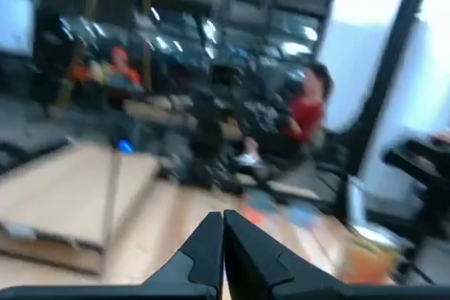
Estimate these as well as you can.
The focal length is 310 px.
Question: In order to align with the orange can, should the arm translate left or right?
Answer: right

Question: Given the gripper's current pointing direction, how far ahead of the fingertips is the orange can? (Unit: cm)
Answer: 25.7 centimetres

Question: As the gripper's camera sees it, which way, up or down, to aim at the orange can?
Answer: down

